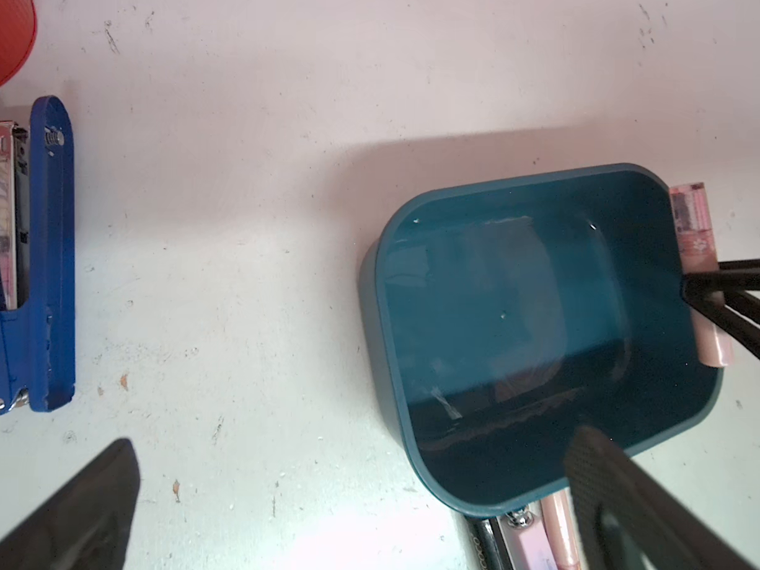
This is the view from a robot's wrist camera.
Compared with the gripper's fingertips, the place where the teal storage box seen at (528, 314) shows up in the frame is higher.
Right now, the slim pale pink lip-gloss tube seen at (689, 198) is 277 mm from the gripper tips.
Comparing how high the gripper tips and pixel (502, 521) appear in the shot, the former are higher.
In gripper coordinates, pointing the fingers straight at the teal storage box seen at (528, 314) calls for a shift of 145 mm to the right and 110 mm down.
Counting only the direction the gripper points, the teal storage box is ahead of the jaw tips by 191 mm.
